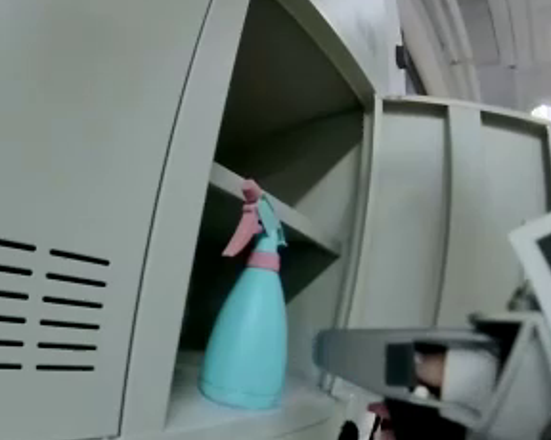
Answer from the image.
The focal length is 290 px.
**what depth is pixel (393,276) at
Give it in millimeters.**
around 354 mm

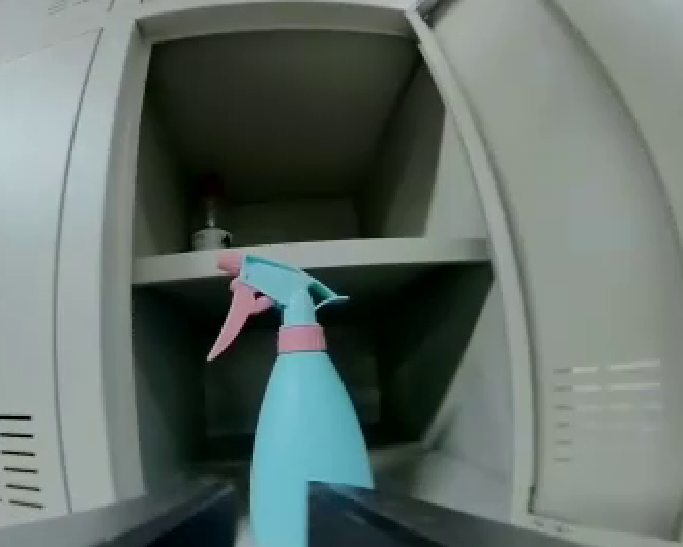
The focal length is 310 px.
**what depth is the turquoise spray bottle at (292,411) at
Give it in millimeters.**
around 164 mm

